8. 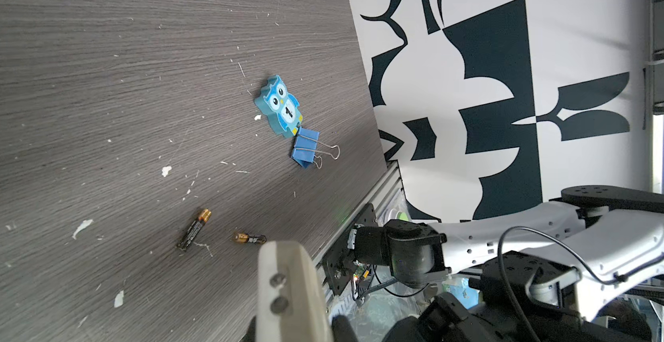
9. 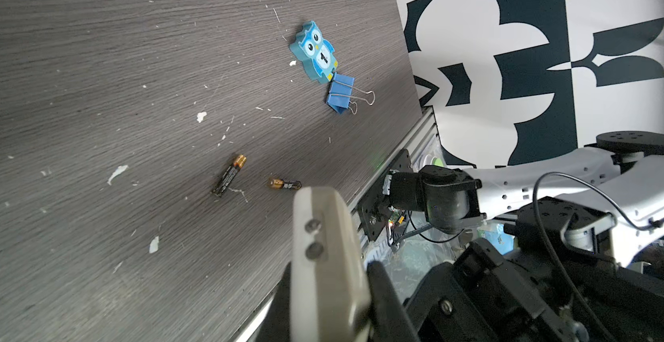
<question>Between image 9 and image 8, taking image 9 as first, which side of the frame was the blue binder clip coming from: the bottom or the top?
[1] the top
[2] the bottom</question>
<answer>1</answer>
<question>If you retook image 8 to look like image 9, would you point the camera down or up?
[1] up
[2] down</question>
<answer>2</answer>
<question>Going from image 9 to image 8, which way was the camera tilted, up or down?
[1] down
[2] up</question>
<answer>2</answer>
